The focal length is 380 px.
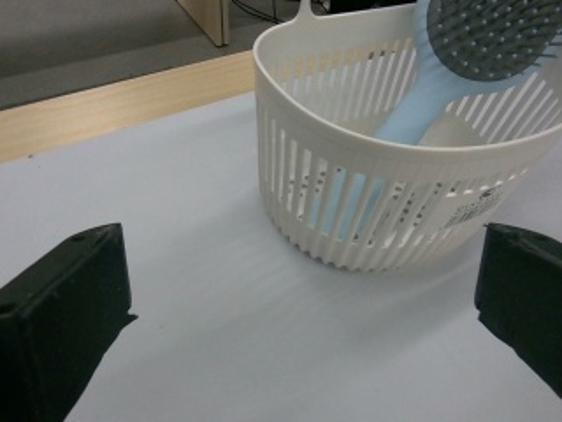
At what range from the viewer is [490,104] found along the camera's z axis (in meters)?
0.24

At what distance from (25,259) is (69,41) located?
5.888 feet

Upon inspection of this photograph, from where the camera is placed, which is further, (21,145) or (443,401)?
(21,145)

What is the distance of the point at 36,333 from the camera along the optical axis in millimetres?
59

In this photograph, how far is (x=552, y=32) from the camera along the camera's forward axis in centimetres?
18.3

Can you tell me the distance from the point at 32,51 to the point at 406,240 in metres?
1.89

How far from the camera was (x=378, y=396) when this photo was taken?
7.17 inches

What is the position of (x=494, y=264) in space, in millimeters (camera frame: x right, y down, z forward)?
(49, 12, 87)

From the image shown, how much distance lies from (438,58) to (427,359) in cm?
15.3

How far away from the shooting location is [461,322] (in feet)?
0.69

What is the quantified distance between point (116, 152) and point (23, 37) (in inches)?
72.27

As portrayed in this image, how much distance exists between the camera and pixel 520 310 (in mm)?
81

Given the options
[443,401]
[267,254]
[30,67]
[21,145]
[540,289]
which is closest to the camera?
[540,289]

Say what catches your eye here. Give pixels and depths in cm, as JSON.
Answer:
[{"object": "hairbrush", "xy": [469, 53], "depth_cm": 19.0}, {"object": "basket", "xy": [392, 201], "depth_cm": 17.0}]

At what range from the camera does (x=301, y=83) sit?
0.754ft

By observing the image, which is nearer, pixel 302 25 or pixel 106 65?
pixel 302 25

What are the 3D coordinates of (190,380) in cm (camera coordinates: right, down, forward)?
(-4.3, 8.1, 18.0)

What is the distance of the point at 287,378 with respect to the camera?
0.605 ft
